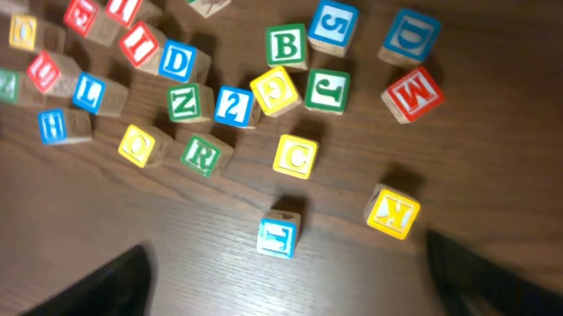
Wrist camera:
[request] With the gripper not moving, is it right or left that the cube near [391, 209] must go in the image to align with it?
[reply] left
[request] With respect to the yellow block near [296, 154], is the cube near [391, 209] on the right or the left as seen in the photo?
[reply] right
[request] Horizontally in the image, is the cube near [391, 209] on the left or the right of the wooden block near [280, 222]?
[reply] right
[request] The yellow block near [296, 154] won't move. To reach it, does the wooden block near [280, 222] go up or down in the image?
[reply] up
